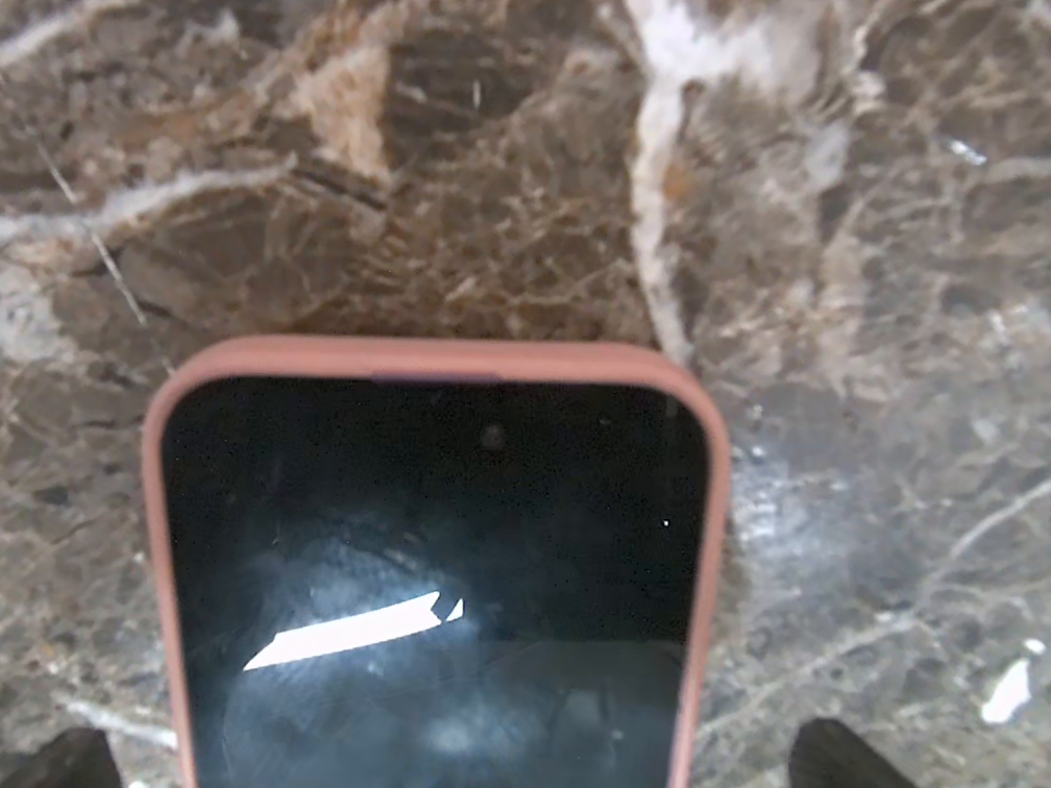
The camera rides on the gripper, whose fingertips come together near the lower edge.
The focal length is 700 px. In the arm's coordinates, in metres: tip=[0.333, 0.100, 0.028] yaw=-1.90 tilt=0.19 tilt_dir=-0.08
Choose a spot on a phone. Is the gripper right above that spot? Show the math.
Phone: pixel (434, 663)
Going straight down, the gripper lands at: (447, 720)
Gap right in the picture ~ -0.002 m
Gap up in the picture ~ 0.009 m
Picture right, in the arm's axes = (cos(yaw), sin(yaw)) = (cos(-1.90), sin(-1.90)) = (-0.323, -0.946)
Picture up, in the arm's axes = (-sin(yaw), cos(yaw)) = (0.946, -0.323)
Move = gap right * picture right + gap up * picture up = -0.002 * (-0.323, -0.946) + 0.009 * (0.946, -0.323) = (0.009, -0.001) m
Target = tip + move = (0.333, 0.100) + (0.009, -0.001) = (0.342, 0.099) m
Distance to move = sqrt(0.009**2 + (-0.001)**2) = 0.009 m
Lined up (within 0.02 m)? 0.009 < 0.02, so yes
